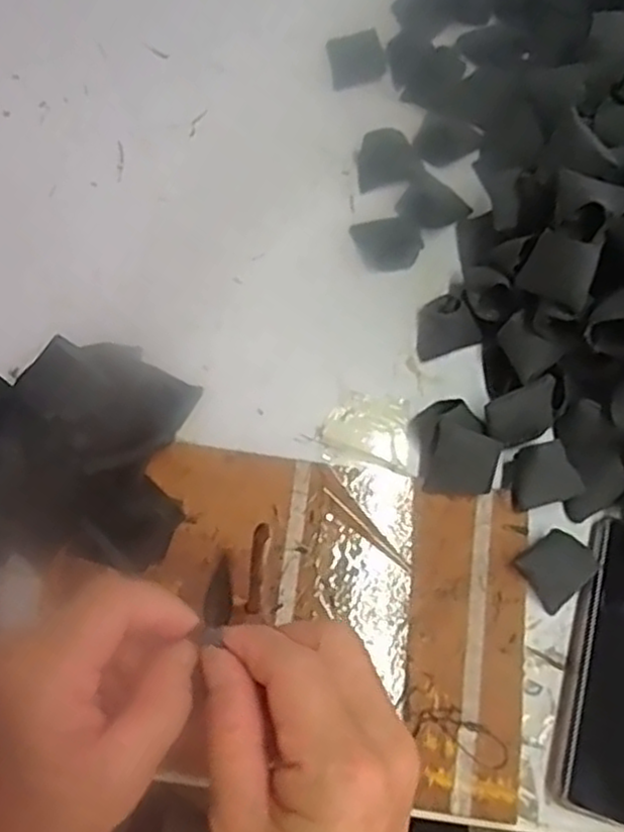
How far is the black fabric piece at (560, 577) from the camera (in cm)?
41.9
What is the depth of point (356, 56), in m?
0.525
